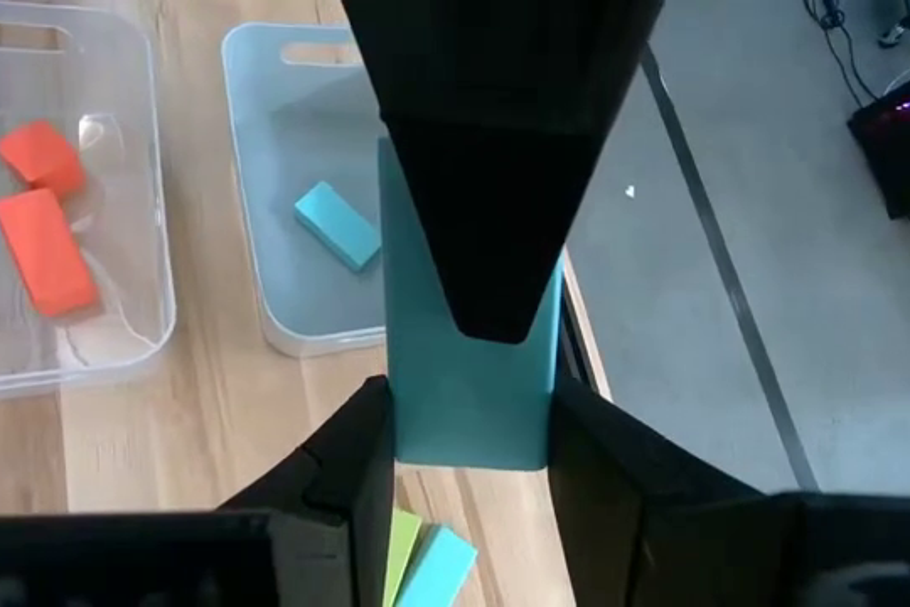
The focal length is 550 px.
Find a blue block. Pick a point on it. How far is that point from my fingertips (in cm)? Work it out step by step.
Where the fingertips would meet: at (466, 398), depth ≈ 10.9 cm
Blue block: at (329, 218), depth ≈ 37.2 cm
Forward = object depth − fingertip depth = 37.2 − 10.9 = 26.3 cm
Right of the fingertips ≈ -6.8 cm
Down from the fingertips ≈ -7.8 cm
Total distance = √(forward² + right² + down²) = √(26.3² + (-6.8)² + (-7.8)²) = 28.3 cm
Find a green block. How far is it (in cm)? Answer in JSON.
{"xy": [405, 521], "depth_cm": 33.0}
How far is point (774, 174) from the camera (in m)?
1.989
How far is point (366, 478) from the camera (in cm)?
7.2
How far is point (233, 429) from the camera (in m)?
0.329
